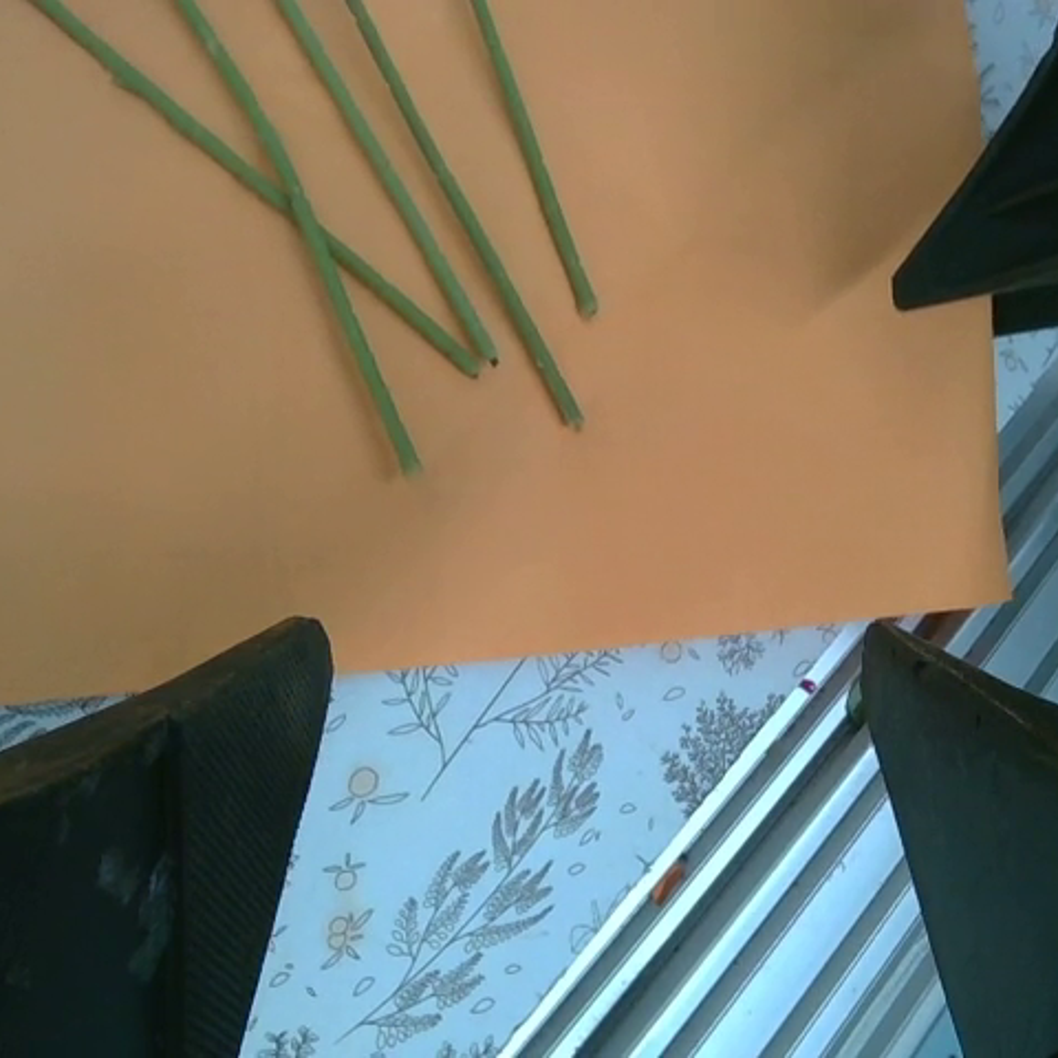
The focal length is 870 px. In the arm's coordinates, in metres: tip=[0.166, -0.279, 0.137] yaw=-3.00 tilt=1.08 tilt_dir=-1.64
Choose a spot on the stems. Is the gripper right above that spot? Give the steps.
Stems: at (309, 221)
Going straight down, the gripper lands at: (452, 655)
Gap right in the picture ≈ -0.049 m
Gap up in the picture ≈ 0.128 m
Picture right, in the arm's axes = (cos(yaw), sin(yaw)) = (cos(-3.00), sin(-3.00)) = (-0.990, -0.141)
Picture up, in the arm's axes = (-sin(yaw), cos(yaw)) = (0.141, -0.990)
Move = gap right × picture right + gap up × picture up = -0.049 × (-0.990, -0.141) + 0.128 × (0.141, -0.990) = (0.067, -0.120) m
New position = tip + move = (0.166, -0.279) + (0.067, -0.120) = (0.233, -0.399) m
Length of the move = √(0.067² + (-0.120)²) = 0.137 m
Lined up (within 0.02 m)? 0.137 ≥ 0.02, so no
